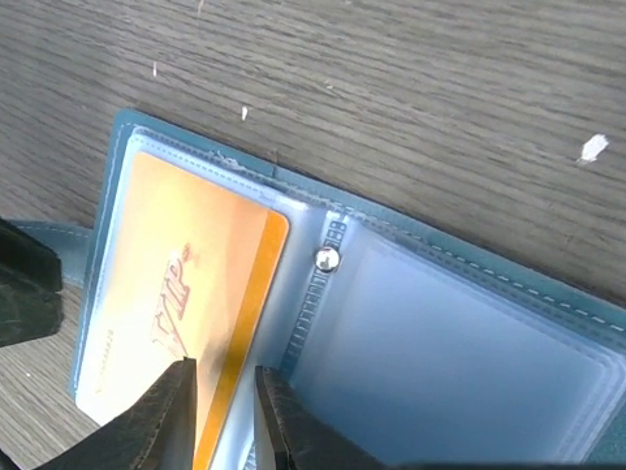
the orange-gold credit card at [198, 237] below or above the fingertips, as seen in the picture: above
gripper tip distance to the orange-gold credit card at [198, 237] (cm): 4
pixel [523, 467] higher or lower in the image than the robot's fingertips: lower
